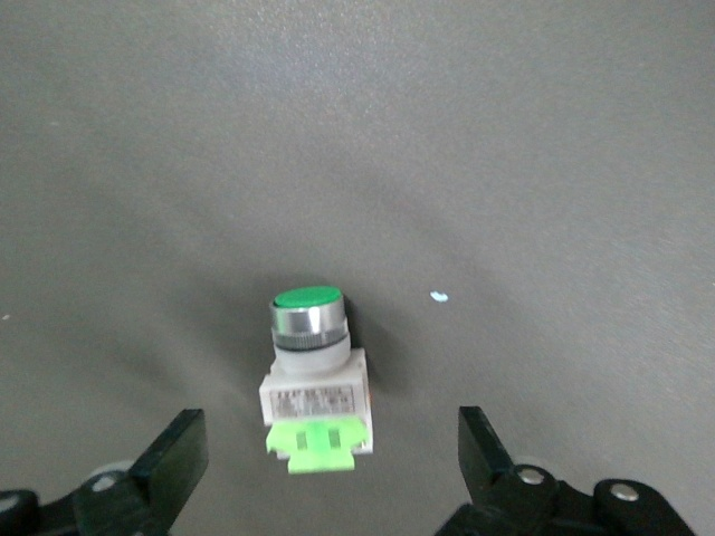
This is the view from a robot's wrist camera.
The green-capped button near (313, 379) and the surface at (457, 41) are 12.8 cm apart.
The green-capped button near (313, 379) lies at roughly 15.0 cm from the camera.
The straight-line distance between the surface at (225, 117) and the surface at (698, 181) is 17.6 cm.
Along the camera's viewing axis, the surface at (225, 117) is 15.9 cm out.
